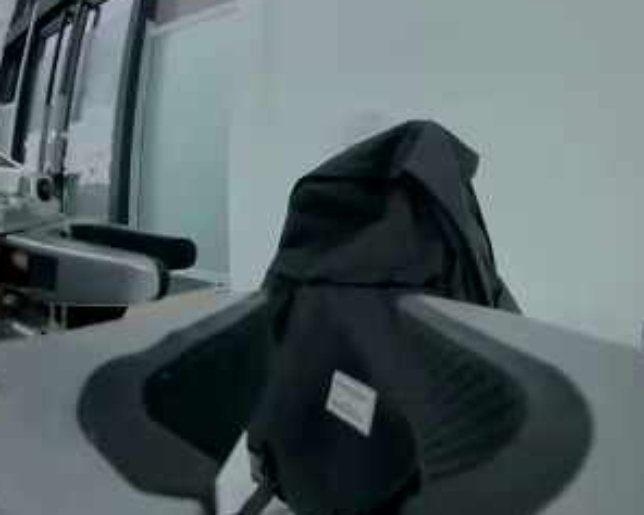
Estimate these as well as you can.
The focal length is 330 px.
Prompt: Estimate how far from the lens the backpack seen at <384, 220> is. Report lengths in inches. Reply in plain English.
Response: The distance from the camera to the backpack seen at <384, 220> is 13.1 inches.

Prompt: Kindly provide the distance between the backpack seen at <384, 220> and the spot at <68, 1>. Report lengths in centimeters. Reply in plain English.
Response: Measured point to point, the backpack seen at <384, 220> and the spot at <68, 1> are 280.8 centimeters apart.

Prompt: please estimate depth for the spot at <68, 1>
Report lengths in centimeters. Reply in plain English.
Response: The spot at <68, 1> lies at roughly 150.9 centimeters from the camera.

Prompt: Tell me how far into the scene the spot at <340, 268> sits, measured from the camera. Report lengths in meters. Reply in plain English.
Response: The spot at <340, 268> is at a depth of 0.326 meters.

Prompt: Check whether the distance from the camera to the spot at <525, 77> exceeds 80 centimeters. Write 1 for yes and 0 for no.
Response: 0

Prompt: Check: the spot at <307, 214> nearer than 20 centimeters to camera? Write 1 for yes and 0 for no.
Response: 0

